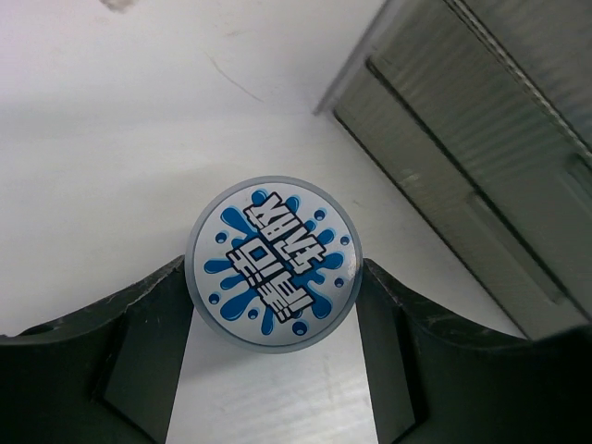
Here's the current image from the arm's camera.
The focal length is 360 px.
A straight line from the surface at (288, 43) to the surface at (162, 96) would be 9 centimeters long.
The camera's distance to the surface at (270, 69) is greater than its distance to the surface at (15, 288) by 6 centimeters.
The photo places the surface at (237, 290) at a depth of 13 centimeters.
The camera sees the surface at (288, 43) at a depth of 23 centimeters.
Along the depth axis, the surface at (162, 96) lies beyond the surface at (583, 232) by 5 centimeters.
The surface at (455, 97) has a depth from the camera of 15 centimeters.
